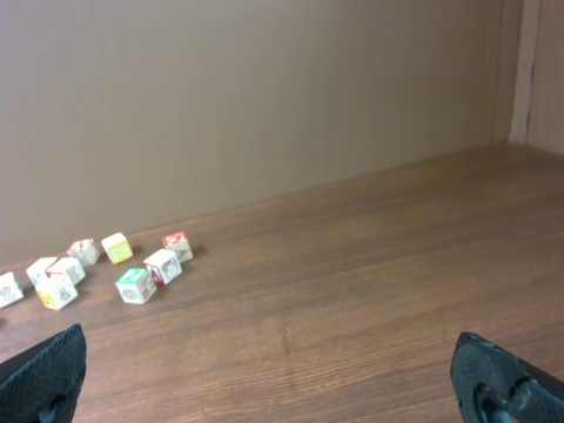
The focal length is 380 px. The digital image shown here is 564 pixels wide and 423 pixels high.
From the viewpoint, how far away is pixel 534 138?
2.072ft

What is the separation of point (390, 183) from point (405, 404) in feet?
1.26

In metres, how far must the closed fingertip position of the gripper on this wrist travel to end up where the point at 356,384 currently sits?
0.23

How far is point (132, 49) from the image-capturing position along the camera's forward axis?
507 millimetres

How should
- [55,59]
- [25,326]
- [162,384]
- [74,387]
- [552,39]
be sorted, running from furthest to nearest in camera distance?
1. [552,39]
2. [55,59]
3. [25,326]
4. [162,384]
5. [74,387]

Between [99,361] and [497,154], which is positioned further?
[497,154]

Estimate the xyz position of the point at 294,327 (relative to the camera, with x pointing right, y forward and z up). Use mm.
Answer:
(11, 360, -109)

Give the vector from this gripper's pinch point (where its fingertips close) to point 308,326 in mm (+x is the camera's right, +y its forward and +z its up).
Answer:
(28, 263, -73)

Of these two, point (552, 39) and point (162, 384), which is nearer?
point (162, 384)

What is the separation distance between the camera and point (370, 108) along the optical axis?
23.82 inches

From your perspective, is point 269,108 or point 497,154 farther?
point 497,154

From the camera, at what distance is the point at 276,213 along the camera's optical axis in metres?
0.58

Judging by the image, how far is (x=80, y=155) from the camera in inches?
21.72

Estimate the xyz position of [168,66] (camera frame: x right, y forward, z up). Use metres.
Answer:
(-0.159, 0.525, 0.203)

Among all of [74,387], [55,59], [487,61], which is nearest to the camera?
[74,387]

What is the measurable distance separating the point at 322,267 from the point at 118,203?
35.1 cm

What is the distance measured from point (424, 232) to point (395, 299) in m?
0.13

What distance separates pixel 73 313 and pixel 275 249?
0.25 meters

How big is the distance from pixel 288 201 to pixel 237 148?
115 millimetres

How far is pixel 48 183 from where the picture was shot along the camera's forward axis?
0.56m

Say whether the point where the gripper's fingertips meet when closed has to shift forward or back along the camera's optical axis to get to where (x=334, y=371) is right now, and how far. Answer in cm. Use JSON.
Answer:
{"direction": "forward", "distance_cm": 21.2}

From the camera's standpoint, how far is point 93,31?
49.0cm

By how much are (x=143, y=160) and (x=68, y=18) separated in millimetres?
207

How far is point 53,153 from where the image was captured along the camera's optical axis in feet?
1.78

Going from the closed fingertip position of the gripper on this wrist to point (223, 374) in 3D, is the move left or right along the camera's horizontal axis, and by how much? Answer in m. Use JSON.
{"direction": "left", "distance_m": 0.046}

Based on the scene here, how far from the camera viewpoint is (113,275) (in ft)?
1.64

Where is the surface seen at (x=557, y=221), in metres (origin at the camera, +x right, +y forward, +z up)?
(0.310, 0.436, -0.011)
